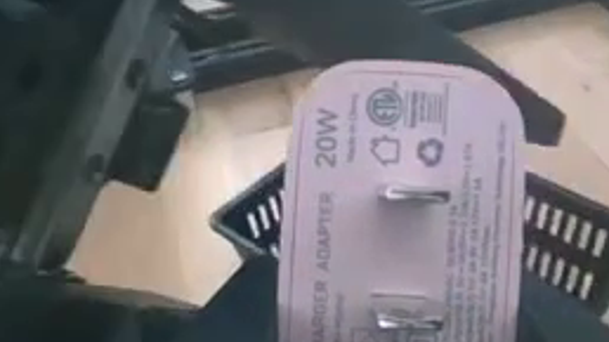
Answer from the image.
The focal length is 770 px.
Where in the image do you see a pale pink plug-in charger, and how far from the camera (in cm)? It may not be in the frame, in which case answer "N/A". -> (x=402, y=241), 9.0 cm
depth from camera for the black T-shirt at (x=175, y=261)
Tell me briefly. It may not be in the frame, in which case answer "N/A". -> N/A
